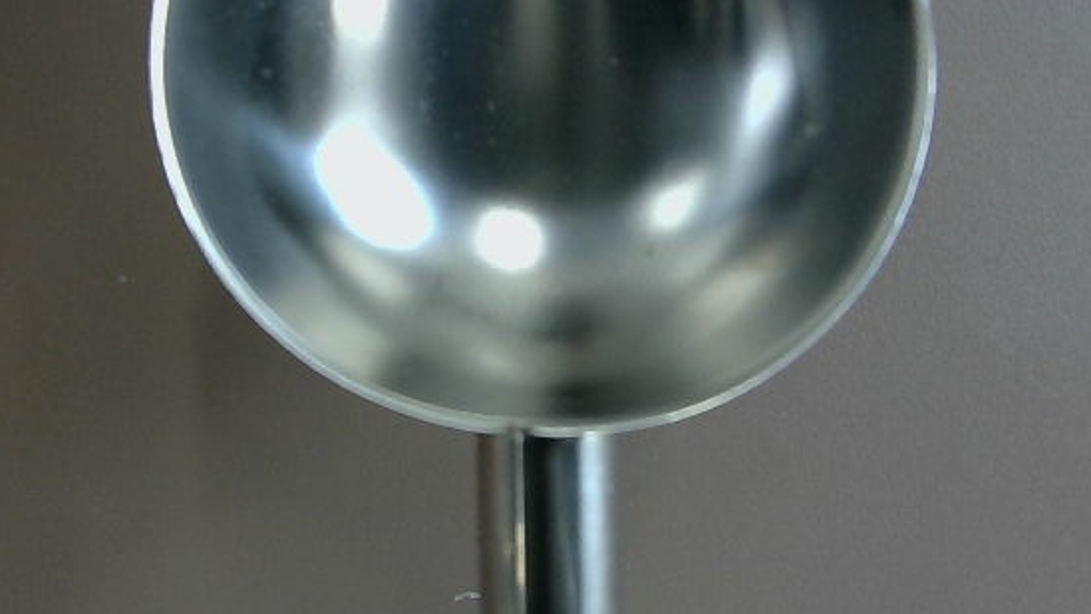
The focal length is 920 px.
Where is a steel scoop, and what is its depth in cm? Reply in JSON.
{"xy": [541, 52], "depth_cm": 13.2}
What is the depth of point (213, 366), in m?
0.194
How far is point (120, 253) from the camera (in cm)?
19.3
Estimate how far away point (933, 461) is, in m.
0.194
